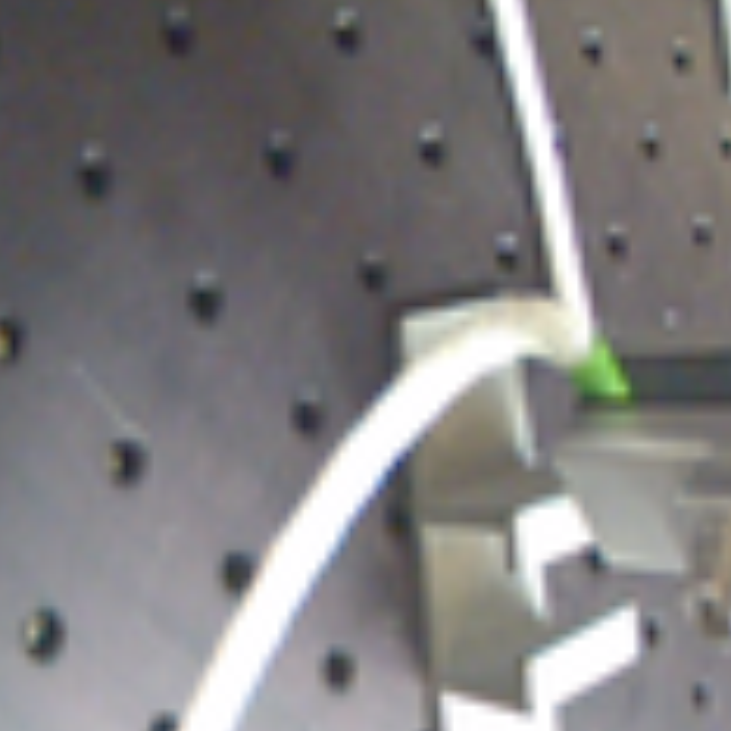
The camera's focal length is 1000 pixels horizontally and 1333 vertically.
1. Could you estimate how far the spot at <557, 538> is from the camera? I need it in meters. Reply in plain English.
It's roughly 0.170 m from the lens.
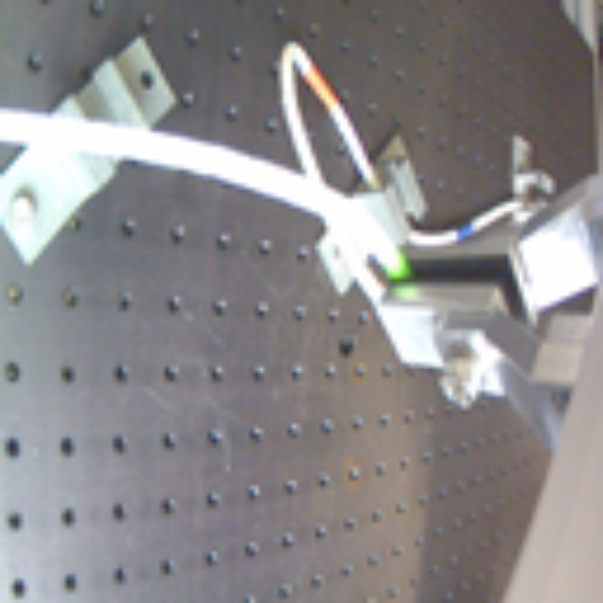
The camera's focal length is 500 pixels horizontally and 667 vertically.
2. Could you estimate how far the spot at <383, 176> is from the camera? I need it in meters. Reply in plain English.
It's roughly 0.300 m from the lens.
